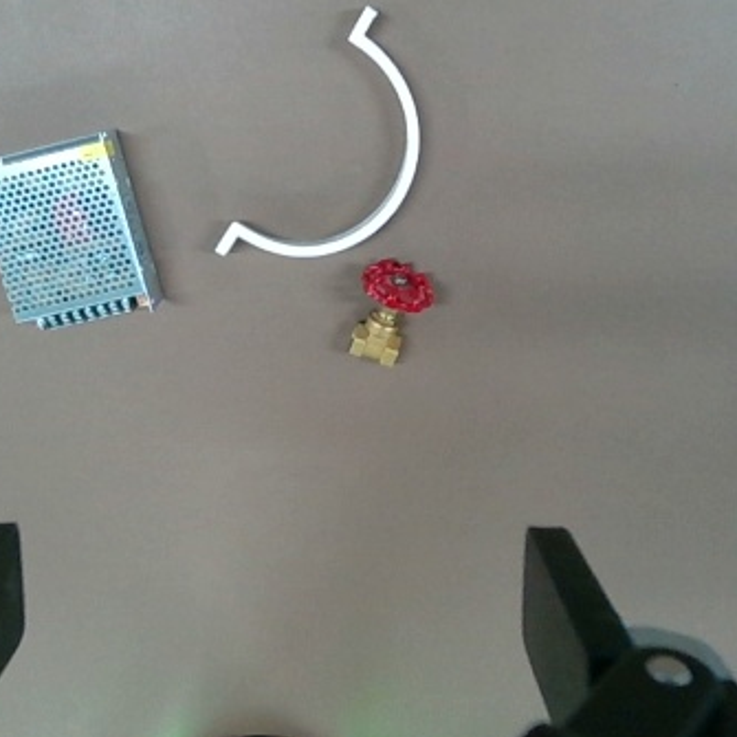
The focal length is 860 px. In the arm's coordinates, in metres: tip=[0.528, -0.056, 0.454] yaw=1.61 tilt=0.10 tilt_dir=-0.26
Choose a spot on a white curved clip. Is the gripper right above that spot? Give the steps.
White curved clip: pixel (370, 225)
Spot straight below the gripper: (329, 223)
Offset right in the image ≈ 0.028 m
Offset up in the image ≈ 0.002 m
Image right, in the arm's axes = (cos(yaw), sin(yaw)) = (cos(1.61), sin(1.61)) = (-0.039, 0.999)
Image up, in the arm's axes = (-sin(yaw), cos(yaw)) = (-0.999, -0.039)
Move = offset right × image right + offset up × image up = 0.028 × (-0.039, 0.999) + 0.002 × (-0.999, -0.039) = (-0.003, 0.028) m
Target = tip + move = (0.528, -0.056) + (-0.003, 0.028) = (0.525, -0.028) m
Distance to move = √((-0.003)² + 0.028²) = 0.028 m
Lined up (within 0.02 m)? 0.028 ≥ 0.02, so no
